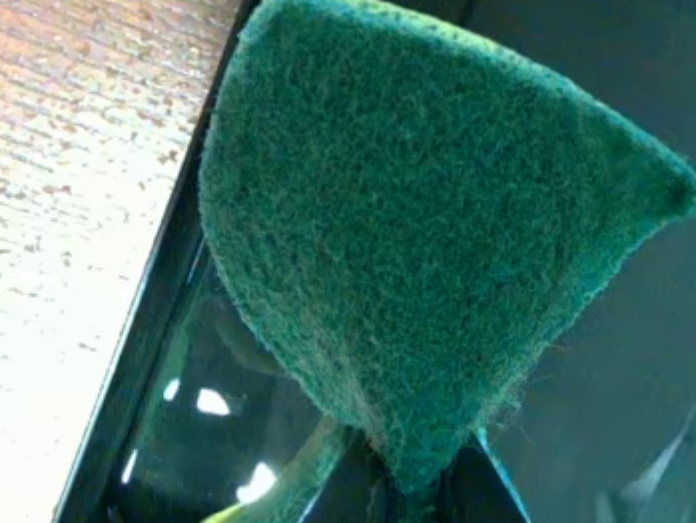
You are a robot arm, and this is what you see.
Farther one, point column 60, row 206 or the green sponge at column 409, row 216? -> The more distant is point column 60, row 206.
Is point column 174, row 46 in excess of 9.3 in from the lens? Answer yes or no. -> No
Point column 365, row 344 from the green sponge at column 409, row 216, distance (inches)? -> roughly 0.7 in
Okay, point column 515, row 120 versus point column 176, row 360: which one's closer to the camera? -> It's point column 515, row 120.
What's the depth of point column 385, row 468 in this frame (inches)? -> Looks like 3.2 in.
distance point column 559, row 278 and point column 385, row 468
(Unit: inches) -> Roughly 1.3 in.
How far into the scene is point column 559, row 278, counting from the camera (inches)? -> Close to 3.3 in.
